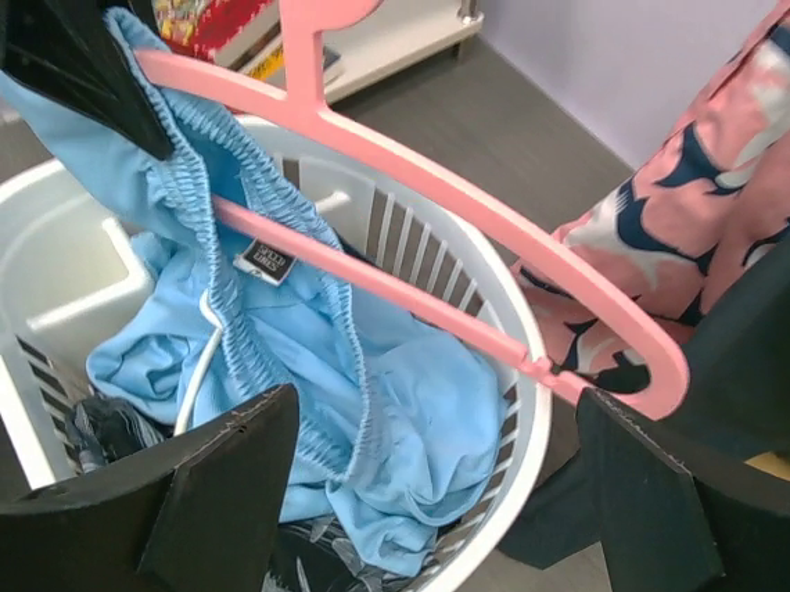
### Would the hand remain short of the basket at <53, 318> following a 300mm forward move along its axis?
nope

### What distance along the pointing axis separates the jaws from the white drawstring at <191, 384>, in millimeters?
132mm

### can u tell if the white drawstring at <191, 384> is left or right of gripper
left

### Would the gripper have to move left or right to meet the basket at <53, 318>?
left

